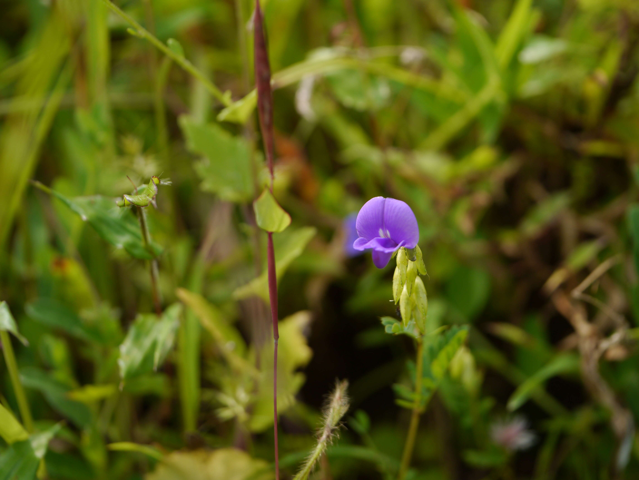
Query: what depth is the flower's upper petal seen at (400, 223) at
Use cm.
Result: Roughly 14.4 centimetres
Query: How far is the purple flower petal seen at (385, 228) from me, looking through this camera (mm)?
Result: Roughly 150 millimetres
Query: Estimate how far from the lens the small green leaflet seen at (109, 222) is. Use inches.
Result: Roughly 6.7 inches
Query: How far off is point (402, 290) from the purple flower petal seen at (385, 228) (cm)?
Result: Roughly 1.2 centimetres
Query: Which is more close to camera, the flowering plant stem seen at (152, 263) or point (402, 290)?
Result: Point (402, 290)
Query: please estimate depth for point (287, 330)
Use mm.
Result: Roughly 204 millimetres
